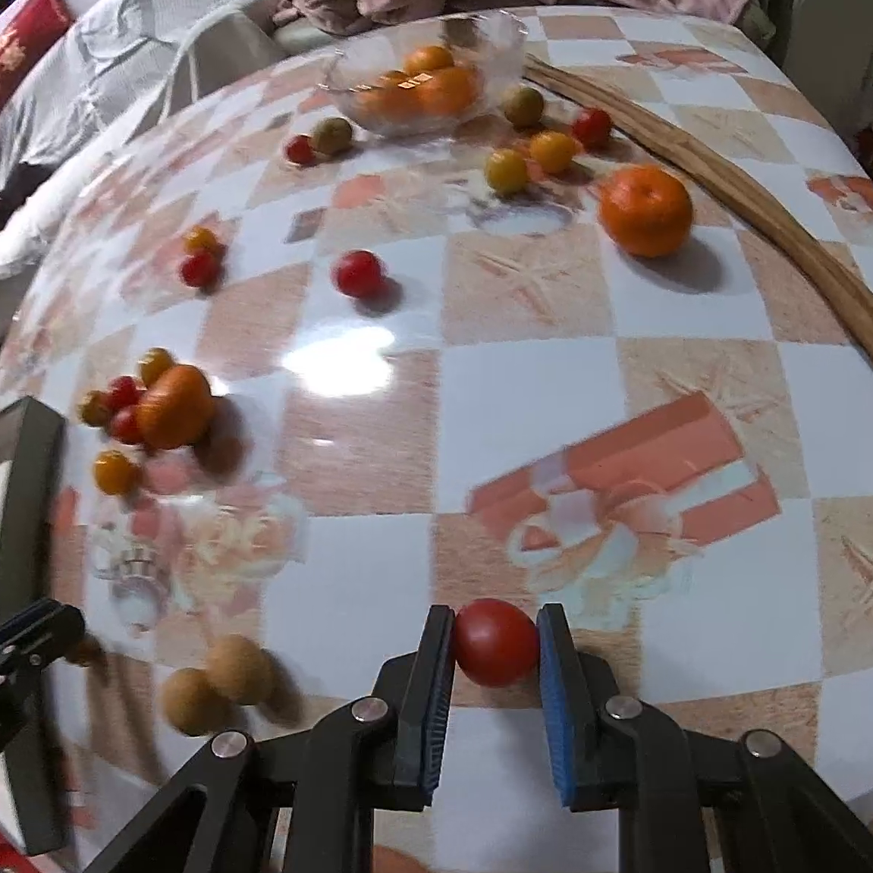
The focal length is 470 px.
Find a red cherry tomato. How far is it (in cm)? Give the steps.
Position in the image: (496, 642)
Opposite edges: (496, 599), (496, 688)
Size in pixels = 688 − 599 = 89 px
True size ≈ 2.2 cm
Depth = focal length × true size / size in pixels = 470 × 2.2 / 89 = 11.6 cm
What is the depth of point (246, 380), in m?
0.181
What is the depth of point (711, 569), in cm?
13.7
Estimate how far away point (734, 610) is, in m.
0.133
